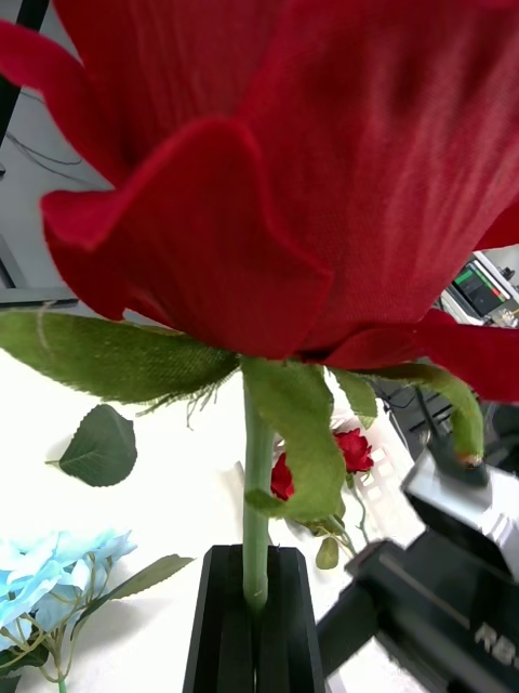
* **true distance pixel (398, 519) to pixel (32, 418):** 0.56 m
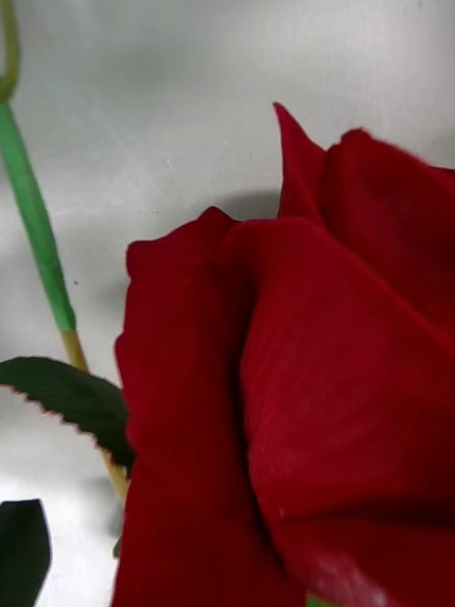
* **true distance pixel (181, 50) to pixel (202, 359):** 0.06 m
